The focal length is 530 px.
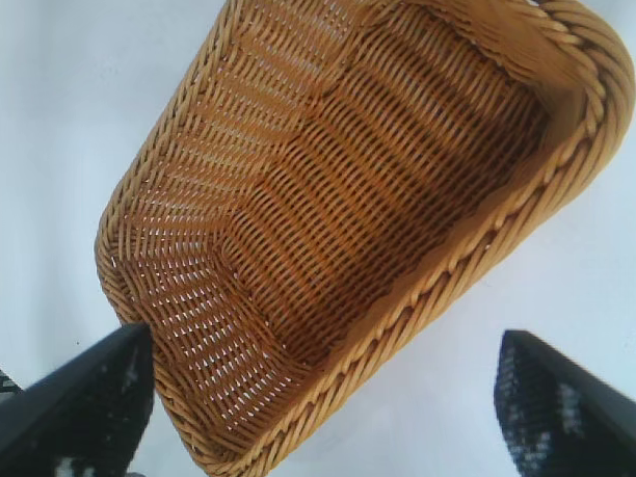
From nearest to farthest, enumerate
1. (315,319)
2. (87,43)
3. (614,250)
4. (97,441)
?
1. (97,441)
2. (614,250)
3. (315,319)
4. (87,43)

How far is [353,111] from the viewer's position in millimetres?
322

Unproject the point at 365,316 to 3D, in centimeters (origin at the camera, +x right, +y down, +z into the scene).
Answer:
(2.8, 4.6, 31.6)

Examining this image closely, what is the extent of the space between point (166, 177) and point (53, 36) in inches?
11.53

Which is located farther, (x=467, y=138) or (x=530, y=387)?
(x=467, y=138)

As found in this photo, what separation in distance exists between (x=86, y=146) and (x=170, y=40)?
13.1cm

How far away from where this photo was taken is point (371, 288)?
1.036ft

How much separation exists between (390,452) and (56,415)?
26.5 cm

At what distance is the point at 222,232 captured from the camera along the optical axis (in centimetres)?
37.1

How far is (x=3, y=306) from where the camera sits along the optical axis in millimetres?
549

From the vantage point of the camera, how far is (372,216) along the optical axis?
12.38 inches

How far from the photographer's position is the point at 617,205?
251 millimetres

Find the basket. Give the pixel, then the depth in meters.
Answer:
(353,195), 0.321 meters

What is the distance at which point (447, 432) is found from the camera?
0.969 ft

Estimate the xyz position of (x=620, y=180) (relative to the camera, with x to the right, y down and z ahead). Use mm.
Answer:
(142, -27, 250)

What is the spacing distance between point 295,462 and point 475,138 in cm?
23.1

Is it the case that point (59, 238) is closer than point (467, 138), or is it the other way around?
point (467, 138)

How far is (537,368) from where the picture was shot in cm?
10.2
